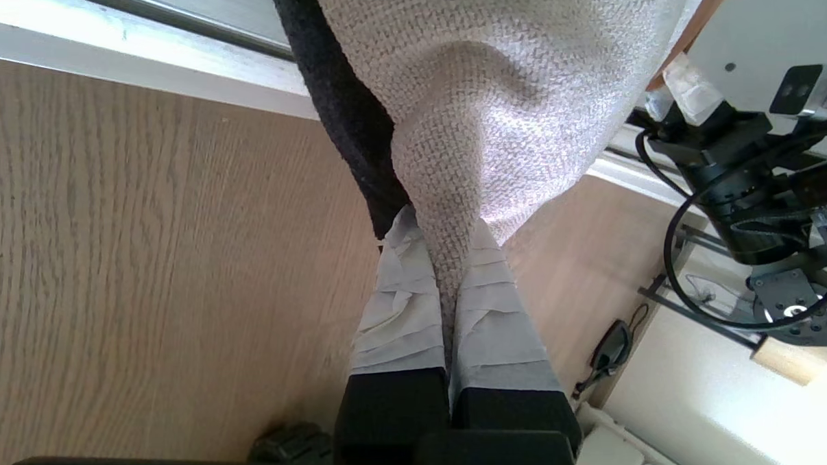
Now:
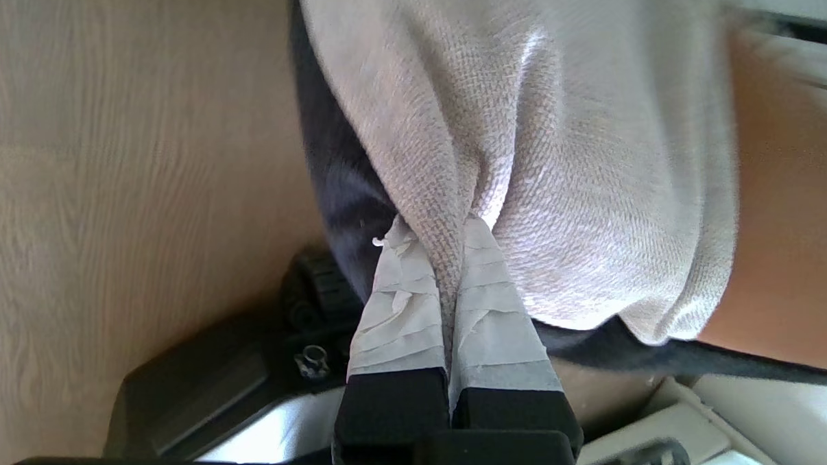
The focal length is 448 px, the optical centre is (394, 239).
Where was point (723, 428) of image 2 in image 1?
[637, 445]
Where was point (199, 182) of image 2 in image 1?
[147, 384]
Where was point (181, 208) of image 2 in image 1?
[120, 425]
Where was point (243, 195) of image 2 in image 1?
[207, 380]
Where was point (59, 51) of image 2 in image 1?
out of view
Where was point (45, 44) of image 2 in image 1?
out of view
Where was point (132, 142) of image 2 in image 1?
[46, 362]
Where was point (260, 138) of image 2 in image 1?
[230, 307]
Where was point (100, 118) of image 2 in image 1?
out of view
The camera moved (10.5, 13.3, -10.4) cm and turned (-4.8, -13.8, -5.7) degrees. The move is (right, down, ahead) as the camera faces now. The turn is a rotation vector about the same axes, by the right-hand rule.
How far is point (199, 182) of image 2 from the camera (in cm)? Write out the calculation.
Same point in image 1: (147, 384)
Lens distortion: small
With the camera's turn undone = (147, 384) rotated by (4.8, 13.8, 5.7) degrees = (267, 315)
Disparity in y = 315 - 182 = 133 px
Pixels from centre = 315 - 239 = 76 px
Depth = (focal length * move down - pixels from centre * move ahead) / disparity = (448 * 13.3 - 76 * (-10.4)) / 133 = (5958.4 - (-790.4)) / 133 = 6748.8 / 133 = 50.7 cm
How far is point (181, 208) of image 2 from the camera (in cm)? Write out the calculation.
Same point in image 1: (120, 425)
Lens distortion: small
With the camera's turn undone = (120, 425) rotated by (4.8, 13.8, 5.7) degrees = (244, 346)
Disparity in y = 346 - 208 = 138 px
Pixels from centre = 346 - 239 = 107 px
Depth = (focal length * move down - pixels from centre * move ahead) / disparity = (448 * 13.3 - 107 * (-10.4)) / 138 = (5958.4 - (-1112.8)) / 138 = 7071.2 / 138 = 51.2 cm
